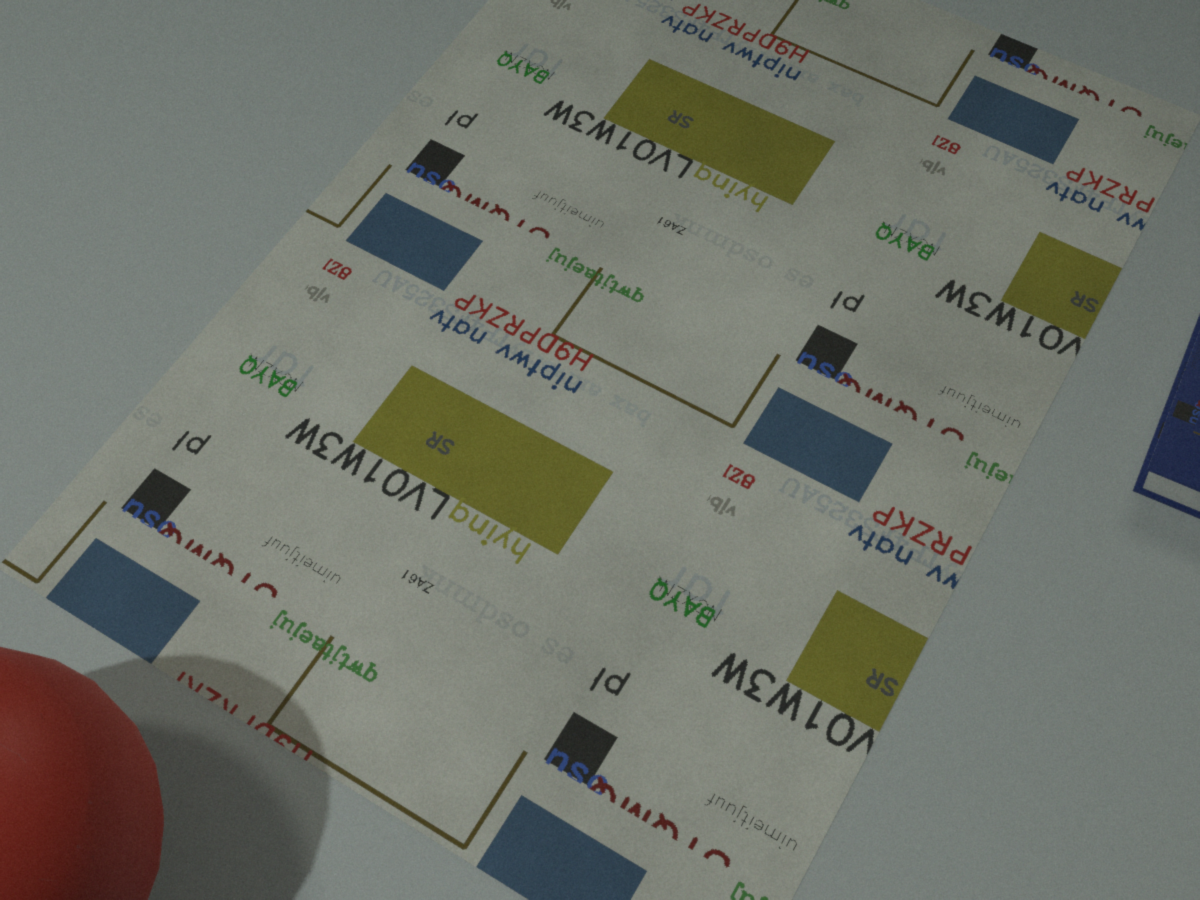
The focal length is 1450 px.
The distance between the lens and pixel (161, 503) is 375 mm.
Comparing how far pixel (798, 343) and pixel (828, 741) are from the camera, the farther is pixel (798, 343).
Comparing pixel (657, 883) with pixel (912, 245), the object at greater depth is pixel (912, 245).
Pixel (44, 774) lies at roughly 276 mm from the camera.
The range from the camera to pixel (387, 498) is 376 mm.
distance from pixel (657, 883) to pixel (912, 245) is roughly 193 mm
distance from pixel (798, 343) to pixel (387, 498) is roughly 119 mm
